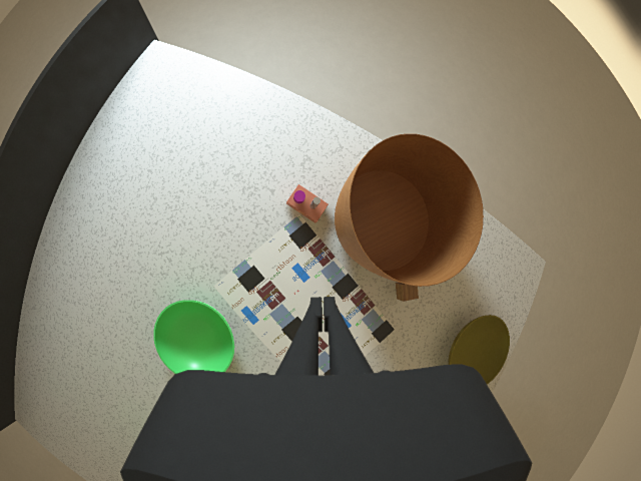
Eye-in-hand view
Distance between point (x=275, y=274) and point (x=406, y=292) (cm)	24.6 centimetres
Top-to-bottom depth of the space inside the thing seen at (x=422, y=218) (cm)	16.1 centimetres
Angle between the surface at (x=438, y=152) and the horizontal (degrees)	89°
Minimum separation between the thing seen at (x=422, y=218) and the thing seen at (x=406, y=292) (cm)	2.2 centimetres
